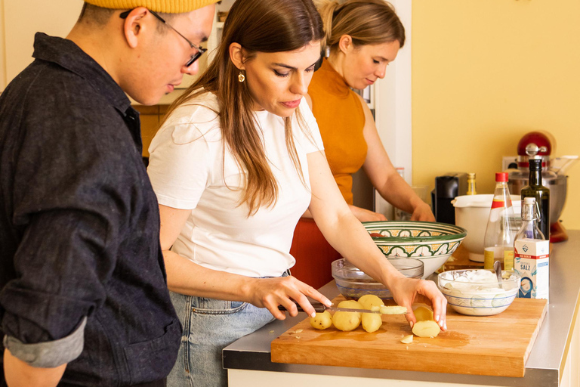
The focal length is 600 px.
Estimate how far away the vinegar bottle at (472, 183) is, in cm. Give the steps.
Opposite edges: (471, 172), (471, 195)
True size ≈ 7.5 cm
Apparent size = 195 − 172 = 23 px
Depth = focal length × true size / apparent size = 600 × 7.5 / 23 = 195.7 cm
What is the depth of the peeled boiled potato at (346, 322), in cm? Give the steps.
Opposite edges: (332, 321), (360, 321)
True size ≈ 5.0 cm
Apparent size = 360 − 332 = 28 px
Depth = focal length × true size / apparent size = 600 × 5.0 / 28 = 107.1 cm
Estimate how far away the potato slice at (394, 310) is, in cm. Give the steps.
Opposite edges: (378, 310), (407, 310)
True size ≈ 5.1 cm
Apparent size = 407 − 378 = 29 px
Depth = focal length × true size / apparent size = 600 × 5.1 / 29 = 105.5 cm
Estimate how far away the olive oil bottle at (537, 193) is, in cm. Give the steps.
Opposite edges: (540, 158), (541, 232)
True size ≈ 20.7 cm
Apparent size = √((541 − 540)² + (232 − 158)²) = 74 px
Depth = focal length × true size / apparent size = 600 × 20.7 / 74 = 167.8 cm
